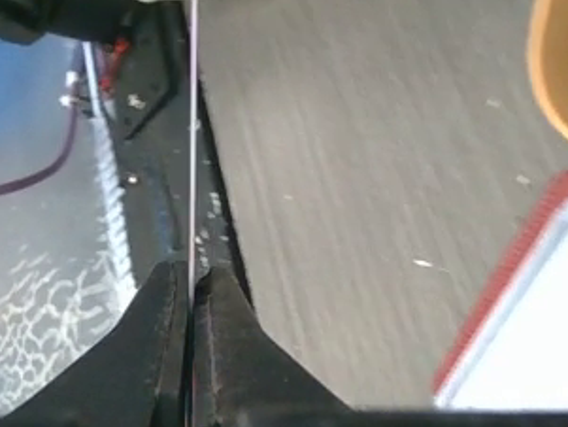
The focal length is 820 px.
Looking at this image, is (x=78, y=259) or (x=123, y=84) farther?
(x=78, y=259)

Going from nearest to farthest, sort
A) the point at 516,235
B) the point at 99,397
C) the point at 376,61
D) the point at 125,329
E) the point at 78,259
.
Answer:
the point at 99,397, the point at 125,329, the point at 516,235, the point at 376,61, the point at 78,259

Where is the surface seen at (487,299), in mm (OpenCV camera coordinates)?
(77, 33, 323)

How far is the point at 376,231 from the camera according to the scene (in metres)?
0.37

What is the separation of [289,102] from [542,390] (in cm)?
21.0

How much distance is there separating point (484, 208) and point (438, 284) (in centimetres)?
3.7

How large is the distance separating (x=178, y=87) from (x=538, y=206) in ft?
0.92

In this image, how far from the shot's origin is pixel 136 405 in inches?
3.22

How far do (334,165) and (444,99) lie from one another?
0.231ft

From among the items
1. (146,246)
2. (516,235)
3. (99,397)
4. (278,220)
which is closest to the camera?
(99,397)

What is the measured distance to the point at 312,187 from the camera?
0.41 metres

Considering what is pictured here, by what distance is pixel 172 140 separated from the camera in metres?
0.52

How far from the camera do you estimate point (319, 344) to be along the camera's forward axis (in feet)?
1.30

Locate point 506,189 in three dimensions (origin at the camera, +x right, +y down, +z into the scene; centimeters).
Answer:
(8.4, -0.9, 32.1)

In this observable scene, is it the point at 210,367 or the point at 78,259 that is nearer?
the point at 210,367

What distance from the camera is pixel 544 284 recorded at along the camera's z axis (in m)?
0.28

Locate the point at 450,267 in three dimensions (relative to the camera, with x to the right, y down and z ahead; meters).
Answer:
(0.066, 0.021, 0.339)

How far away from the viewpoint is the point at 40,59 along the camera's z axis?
73.5 centimetres

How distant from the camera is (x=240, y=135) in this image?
0.47m

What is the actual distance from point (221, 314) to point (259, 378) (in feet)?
0.08

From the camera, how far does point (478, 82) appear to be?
0.34 meters

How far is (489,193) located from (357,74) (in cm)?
9.9

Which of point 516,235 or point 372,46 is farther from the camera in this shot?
point 372,46
